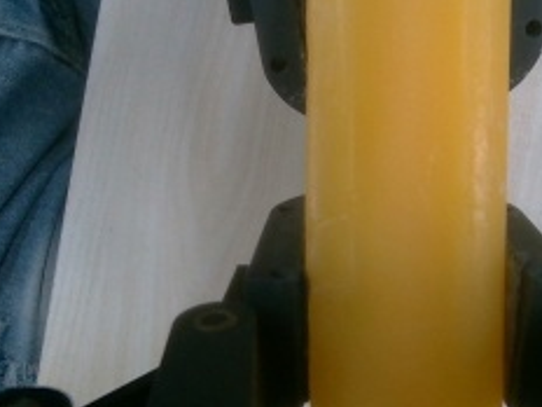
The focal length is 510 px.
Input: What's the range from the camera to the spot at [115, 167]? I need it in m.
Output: 0.228 meters
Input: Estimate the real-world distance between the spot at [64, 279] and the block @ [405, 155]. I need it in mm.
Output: 206 millimeters
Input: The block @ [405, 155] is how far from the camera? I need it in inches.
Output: 2.5 inches
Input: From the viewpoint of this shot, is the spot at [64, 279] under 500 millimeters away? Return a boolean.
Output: true
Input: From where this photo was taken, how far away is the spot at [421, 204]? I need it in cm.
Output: 6.3 centimeters
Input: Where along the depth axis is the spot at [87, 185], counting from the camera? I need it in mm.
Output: 230 millimeters
